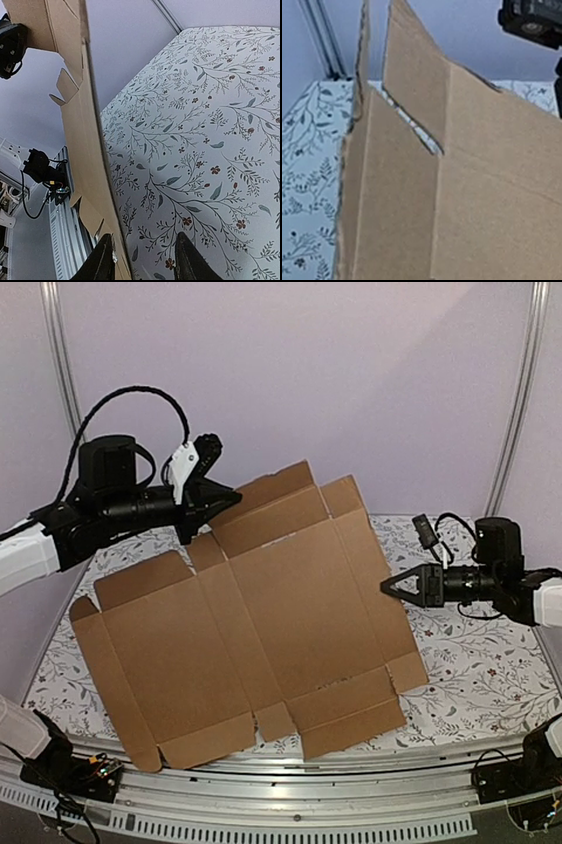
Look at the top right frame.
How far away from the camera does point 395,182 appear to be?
0.626 feet

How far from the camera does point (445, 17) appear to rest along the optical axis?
0.818 meters

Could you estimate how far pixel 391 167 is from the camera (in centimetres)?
19.1

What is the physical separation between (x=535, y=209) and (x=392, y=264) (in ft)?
0.332

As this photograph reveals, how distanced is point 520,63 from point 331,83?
1.129 feet

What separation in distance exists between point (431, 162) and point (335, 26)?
73.7cm

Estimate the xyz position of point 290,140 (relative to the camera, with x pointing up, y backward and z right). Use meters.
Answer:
(-0.001, -0.766, -0.213)

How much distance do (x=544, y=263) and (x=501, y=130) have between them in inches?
2.83

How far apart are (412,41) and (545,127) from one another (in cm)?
9.8

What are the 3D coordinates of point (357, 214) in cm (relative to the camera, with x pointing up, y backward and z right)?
(-2.6, -16.4, -2.2)

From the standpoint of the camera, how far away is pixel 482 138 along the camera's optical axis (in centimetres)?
24.7

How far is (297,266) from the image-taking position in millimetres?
560

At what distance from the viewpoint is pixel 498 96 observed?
265 mm

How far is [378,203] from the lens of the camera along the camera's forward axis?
177 mm

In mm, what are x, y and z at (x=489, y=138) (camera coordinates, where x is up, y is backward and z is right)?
(1, -250, 35)

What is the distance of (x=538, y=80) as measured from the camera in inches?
33.12

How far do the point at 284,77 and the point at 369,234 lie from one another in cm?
70.1

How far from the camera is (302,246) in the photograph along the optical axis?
1.914 feet
